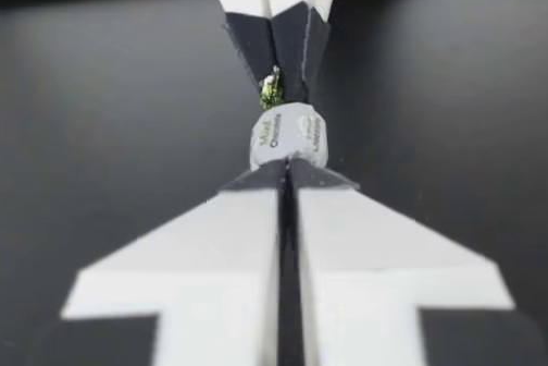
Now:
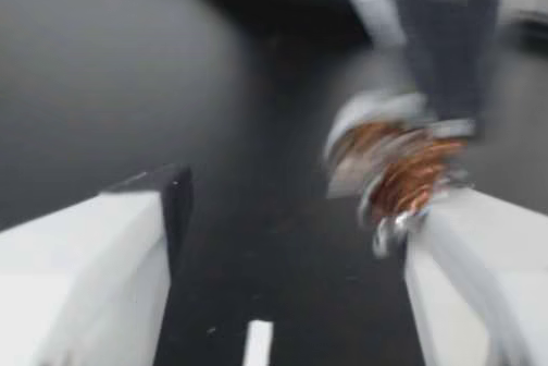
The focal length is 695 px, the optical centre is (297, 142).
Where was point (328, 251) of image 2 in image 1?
[398, 177]
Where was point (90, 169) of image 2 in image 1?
[174, 164]
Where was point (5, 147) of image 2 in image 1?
[100, 166]
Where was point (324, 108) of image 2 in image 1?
[369, 56]
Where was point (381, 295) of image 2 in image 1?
[454, 202]
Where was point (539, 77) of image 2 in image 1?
out of view
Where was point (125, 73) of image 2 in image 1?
[185, 78]
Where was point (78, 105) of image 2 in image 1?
[151, 115]
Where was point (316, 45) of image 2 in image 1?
[350, 4]
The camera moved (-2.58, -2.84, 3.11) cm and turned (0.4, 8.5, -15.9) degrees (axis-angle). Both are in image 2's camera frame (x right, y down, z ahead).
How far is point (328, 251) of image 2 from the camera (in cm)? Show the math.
In image 1: (398, 177)
Lens distortion: small
With the camera's turn undone = (398, 177) rotated by (-0.4, -8.5, 15.9) degrees = (282, 193)
Shift in y = 193 - 251 = -58 px
Pixels from centre = 193 - 142 = 51 px
Depth = (focal length · move down - pixels from centre · move ahead) / shift = (695 · (-2.84) - 51 · 3.11) / (-58) = (-1973.8 - 158.61) / (-58) = -2132.41 / (-58) = 36.8 cm
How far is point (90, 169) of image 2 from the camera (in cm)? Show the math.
In image 1: (174, 164)
Lens distortion: small
With the camera's turn undone = (174, 164) rotated by (-0.4, -8.5, 15.9) degrees = (63, 119)
Shift in y = 119 - 169 = -50 px
Pixels from centre = 119 - 142 = -23 px
Depth = (focal length · move down - pixels from centre · move ahead) / shift = (695 · (-2.84) - (-23) · 3.11) / (-50) = (-1973.8 - (-71.53)) / (-50) = -1902.27 / (-50) = 38.0 cm
